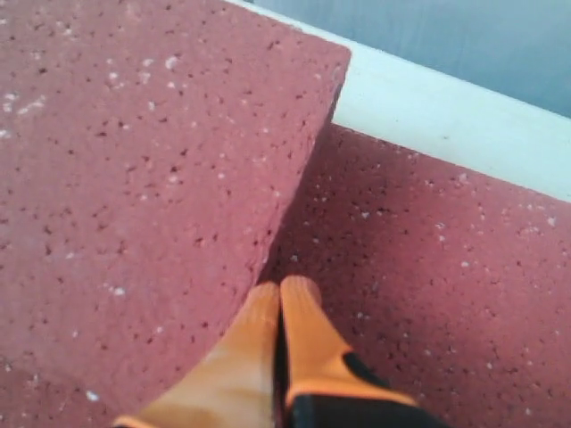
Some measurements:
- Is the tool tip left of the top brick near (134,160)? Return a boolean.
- false
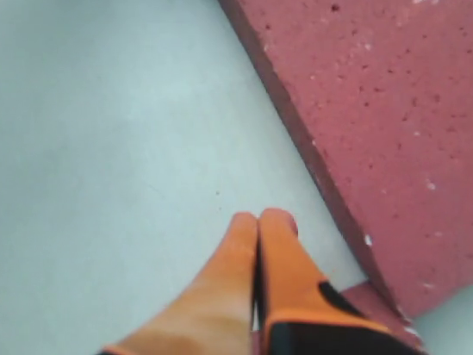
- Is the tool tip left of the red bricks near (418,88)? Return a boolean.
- true
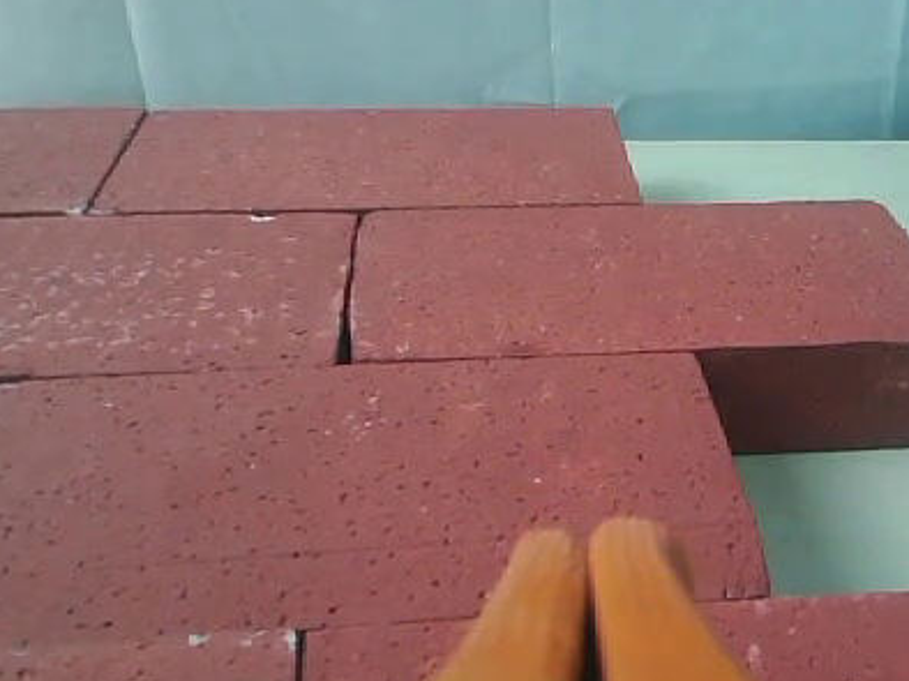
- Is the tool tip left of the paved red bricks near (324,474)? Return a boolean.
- false
